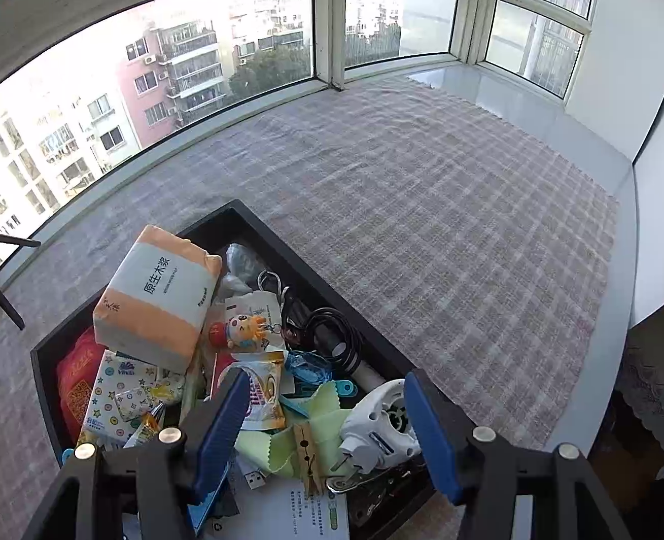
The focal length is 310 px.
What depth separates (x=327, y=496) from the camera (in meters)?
0.177

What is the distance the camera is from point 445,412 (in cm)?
8.3

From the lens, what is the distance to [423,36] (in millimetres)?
792

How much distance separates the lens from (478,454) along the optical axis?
0.213 feet

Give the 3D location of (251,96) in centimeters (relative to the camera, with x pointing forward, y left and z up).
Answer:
(57.1, 16.7, 37.0)

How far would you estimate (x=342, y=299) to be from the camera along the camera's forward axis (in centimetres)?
26.4

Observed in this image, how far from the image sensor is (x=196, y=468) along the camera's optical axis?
62 millimetres

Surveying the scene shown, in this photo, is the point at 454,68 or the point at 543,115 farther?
the point at 454,68

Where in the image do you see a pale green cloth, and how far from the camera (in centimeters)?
(329, 429), 19.9 centimeters

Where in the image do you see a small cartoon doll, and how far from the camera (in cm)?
[242, 332], 22.6 cm

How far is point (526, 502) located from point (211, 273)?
0.364 meters

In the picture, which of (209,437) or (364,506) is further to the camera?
(364,506)

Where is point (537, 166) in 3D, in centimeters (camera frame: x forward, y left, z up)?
(50.0, -40.9, 21.4)

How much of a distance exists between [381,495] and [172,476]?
0.190 meters

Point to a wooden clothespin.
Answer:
[309, 457]

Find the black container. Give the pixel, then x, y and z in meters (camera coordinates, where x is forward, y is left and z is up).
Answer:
[224, 218], at (0.337, 0.122, 0.060)

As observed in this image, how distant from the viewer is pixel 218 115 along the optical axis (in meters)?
0.540

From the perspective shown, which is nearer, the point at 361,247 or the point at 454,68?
the point at 361,247

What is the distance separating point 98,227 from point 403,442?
1.653 feet

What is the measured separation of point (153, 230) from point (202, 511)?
9.12 inches

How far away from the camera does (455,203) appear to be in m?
0.411

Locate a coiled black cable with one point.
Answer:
[330,332]
